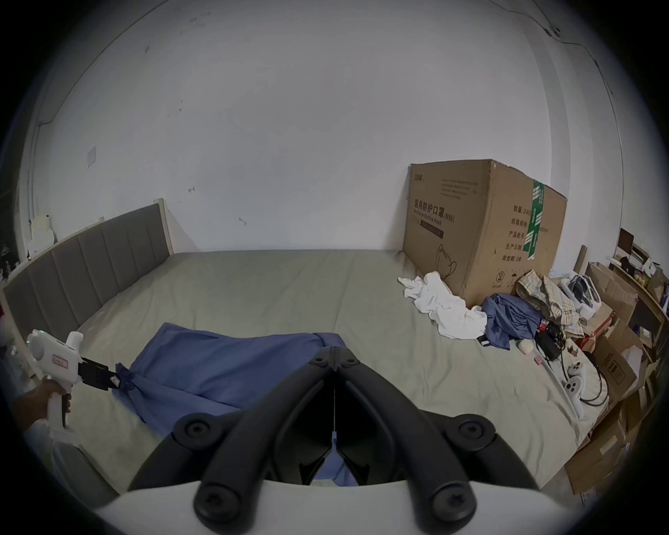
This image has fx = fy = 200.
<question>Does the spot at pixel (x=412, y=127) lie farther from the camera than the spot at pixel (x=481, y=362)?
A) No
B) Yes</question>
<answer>B)</answer>
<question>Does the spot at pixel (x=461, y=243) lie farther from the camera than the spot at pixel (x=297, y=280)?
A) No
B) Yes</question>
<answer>A)</answer>
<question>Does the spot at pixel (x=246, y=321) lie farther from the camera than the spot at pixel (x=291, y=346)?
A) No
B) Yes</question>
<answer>B)</answer>
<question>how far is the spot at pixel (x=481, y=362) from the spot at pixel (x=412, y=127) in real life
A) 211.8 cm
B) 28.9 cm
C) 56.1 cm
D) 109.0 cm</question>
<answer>D)</answer>
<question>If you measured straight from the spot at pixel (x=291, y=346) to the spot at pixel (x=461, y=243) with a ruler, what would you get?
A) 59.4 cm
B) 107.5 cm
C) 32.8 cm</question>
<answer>A)</answer>
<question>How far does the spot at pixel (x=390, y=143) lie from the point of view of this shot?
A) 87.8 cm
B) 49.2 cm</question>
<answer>A)</answer>
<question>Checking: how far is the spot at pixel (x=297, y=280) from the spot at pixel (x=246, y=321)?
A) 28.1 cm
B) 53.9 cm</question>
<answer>A)</answer>
